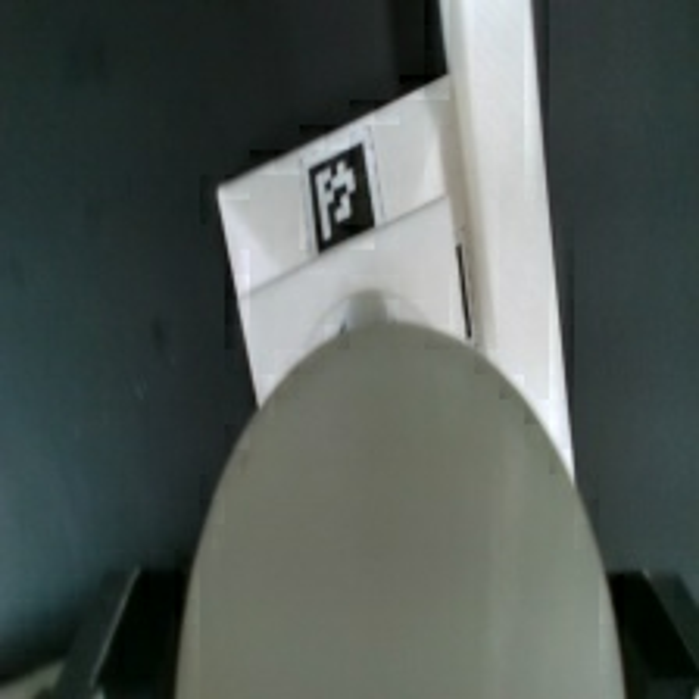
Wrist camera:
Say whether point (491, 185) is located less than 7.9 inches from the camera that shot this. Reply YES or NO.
YES
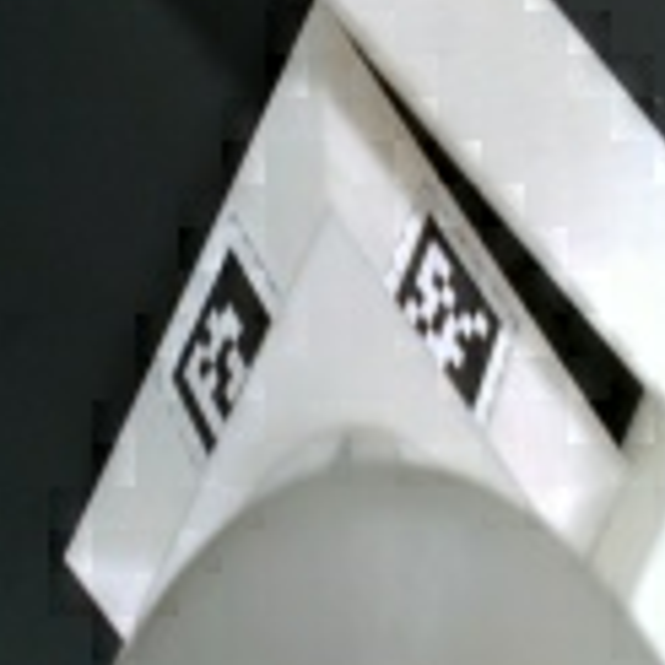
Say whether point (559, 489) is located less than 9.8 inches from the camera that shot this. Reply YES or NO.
YES
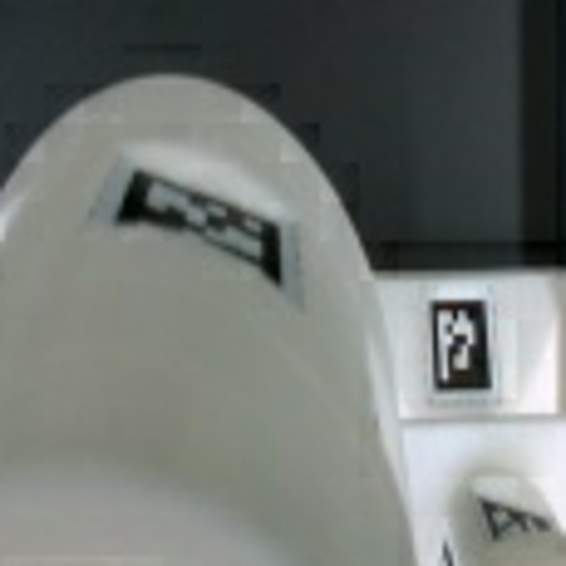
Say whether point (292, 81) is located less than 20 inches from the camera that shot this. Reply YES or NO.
YES
